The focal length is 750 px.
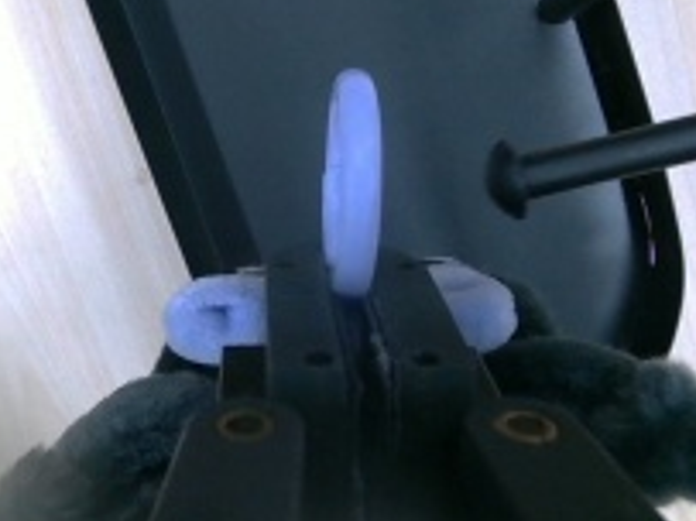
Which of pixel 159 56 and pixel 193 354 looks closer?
pixel 193 354

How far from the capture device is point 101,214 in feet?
0.929

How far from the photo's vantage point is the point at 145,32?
0.872 ft

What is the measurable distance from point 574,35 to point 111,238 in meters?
0.182

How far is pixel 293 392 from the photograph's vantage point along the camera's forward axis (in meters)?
0.078

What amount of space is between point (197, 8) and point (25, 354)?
0.512 ft

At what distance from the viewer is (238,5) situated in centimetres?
26.3

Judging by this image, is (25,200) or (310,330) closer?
(310,330)

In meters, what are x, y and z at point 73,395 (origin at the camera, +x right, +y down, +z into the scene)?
(-0.114, 0.056, 0.300)

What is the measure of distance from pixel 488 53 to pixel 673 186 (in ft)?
0.255

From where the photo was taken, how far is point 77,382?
11.77 inches

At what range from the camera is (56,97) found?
0.275m

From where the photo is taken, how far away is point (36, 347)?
0.297m

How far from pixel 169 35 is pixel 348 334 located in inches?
8.07

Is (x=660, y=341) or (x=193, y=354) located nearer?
(x=193, y=354)

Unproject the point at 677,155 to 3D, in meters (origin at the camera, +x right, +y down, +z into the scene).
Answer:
(0.037, -0.012, 0.089)

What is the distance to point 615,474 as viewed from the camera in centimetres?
6.6
